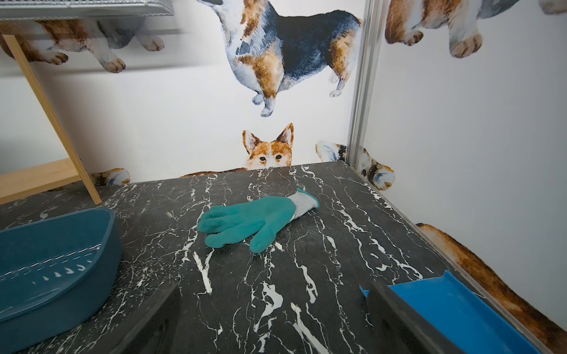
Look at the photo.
gap fingertips the teal rubber-coated work glove at (262, 215) - 26.5 centimetres
